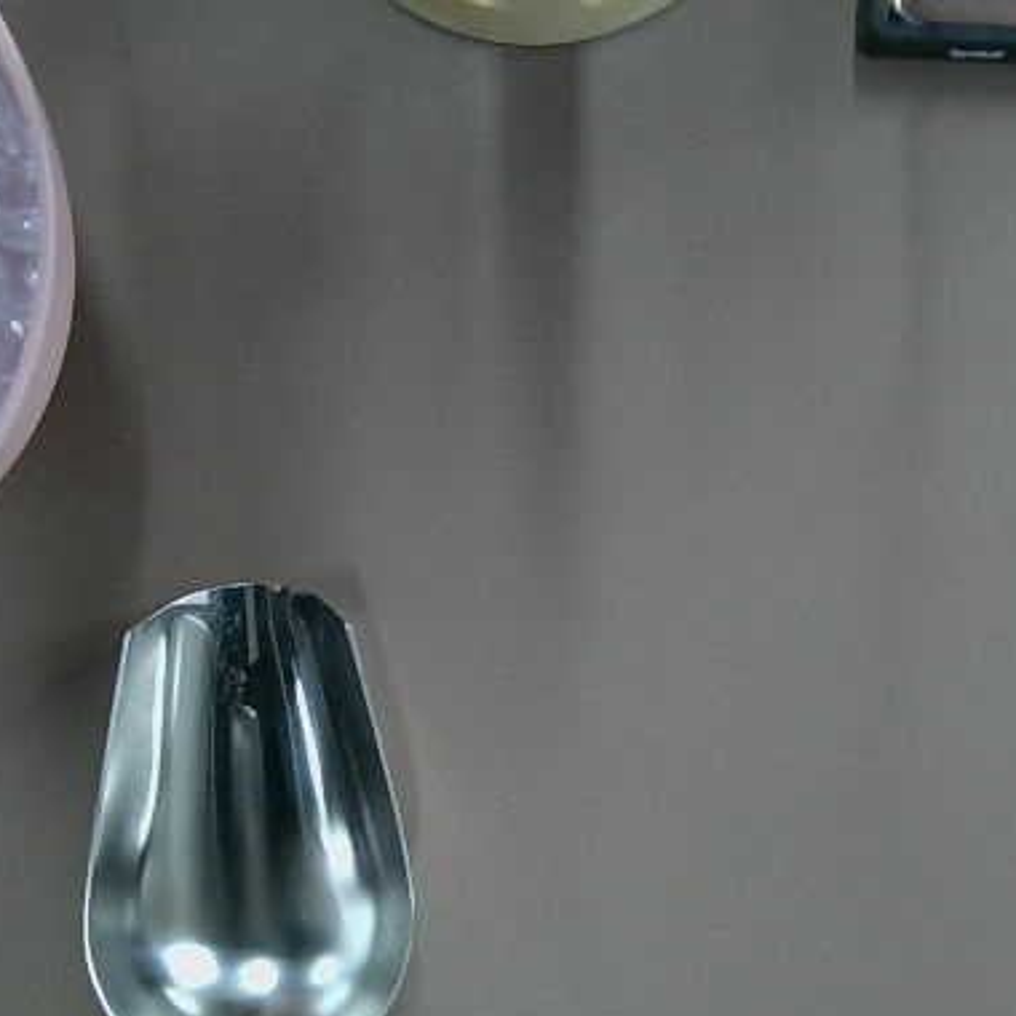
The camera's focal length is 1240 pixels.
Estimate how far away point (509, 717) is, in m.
0.395
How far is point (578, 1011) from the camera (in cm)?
40.4
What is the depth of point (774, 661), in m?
0.392
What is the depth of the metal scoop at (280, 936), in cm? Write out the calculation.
Physical size ≈ 9.6 cm
Edges: (86, 915), (408, 950)
Size in pixels = √((408 - 86)² + (950 - 915)²) = 324 px
Distance from the camera = focal length × physical size / size in pixels = 1240 × 9.6 / 324 = 36.7 cm
